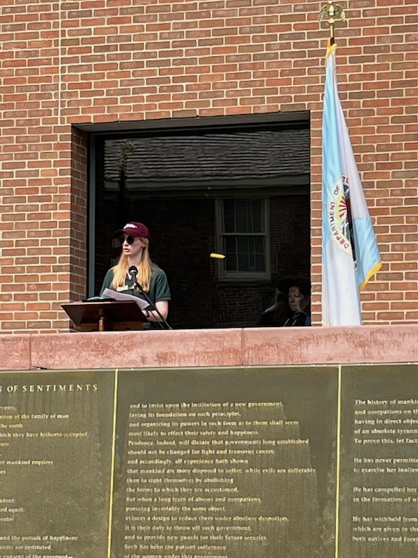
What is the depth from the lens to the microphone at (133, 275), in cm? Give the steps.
Edge pixels: (136, 267), (134, 282)
Actual span across the view ≈ 11.2 cm
Apparent span = √((136 - 134)² + (282 - 267)²) = 15 px
Focal length ≈ 1240 px
Depth = focal length · actual span / apparent span = 1240 · 11.2 / 15 = 925.9 cm
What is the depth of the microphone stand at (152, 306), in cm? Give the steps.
Edge pixels: (136, 278), (172, 329)
Actual span across the view ≈ 42.6 cm
Apparent span = √((172 - 136)² + (329 - 278)²) = 62 px
Depth = focal length · actual span / apparent span = 1240 · 42.6 / 62 = 852.0 cm
